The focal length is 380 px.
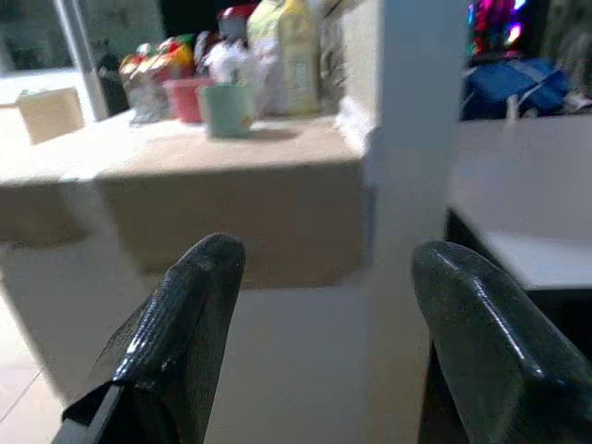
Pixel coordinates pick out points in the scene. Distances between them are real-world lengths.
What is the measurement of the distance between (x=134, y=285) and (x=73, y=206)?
5.24 inches

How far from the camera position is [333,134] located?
527mm

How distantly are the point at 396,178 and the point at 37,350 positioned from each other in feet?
2.010

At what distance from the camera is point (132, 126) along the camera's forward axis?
2.638 feet

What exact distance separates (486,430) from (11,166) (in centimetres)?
65.4

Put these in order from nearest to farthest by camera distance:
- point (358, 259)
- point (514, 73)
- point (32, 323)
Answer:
point (358, 259), point (32, 323), point (514, 73)

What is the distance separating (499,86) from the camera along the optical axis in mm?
945

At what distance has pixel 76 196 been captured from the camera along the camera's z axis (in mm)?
455

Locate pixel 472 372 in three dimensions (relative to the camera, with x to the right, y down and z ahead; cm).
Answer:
(3.4, 3.0, 7.4)

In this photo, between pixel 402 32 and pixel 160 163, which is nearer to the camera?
pixel 402 32

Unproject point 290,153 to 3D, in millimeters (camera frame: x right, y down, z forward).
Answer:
(-12, -84, 454)

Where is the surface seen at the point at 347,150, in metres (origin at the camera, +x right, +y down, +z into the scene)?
(0.055, -0.085, 0.442)

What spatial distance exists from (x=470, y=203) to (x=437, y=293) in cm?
42.2

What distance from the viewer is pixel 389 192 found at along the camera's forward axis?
1.451ft

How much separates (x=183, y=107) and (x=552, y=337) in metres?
0.778

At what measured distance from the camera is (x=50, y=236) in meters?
0.473

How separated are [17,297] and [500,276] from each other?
0.659 metres

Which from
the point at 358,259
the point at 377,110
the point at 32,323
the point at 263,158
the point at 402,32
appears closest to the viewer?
the point at 402,32

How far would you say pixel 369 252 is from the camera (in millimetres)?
479

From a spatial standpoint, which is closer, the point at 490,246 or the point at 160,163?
the point at 490,246

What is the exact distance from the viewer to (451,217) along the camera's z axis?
46.7 cm

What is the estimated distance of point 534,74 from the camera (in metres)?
0.983

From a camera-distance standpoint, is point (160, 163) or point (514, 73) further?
point (514, 73)
